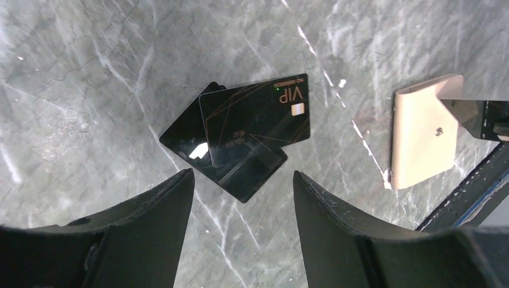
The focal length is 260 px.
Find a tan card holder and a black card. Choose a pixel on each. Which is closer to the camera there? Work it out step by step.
Tan card holder: at (425, 135), depth ≈ 25.3 cm
Black card: at (255, 114), depth ≈ 19.0 cm
Compare the depths: 19.0 < 25.3
Answer: black card
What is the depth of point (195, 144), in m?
0.180
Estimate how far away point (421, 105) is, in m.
0.238
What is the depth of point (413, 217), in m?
0.333
